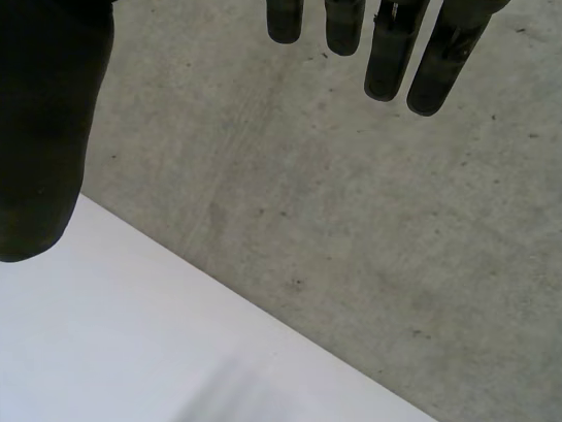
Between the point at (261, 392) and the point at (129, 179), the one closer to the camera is the point at (261, 392).
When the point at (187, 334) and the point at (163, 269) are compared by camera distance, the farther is the point at (163, 269).
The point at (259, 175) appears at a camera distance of 689 mm.
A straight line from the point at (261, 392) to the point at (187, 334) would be 126 mm long.
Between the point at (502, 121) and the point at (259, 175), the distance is 374 mm.
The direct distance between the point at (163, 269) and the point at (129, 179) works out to 199 mm.
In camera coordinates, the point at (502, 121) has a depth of 586 mm.
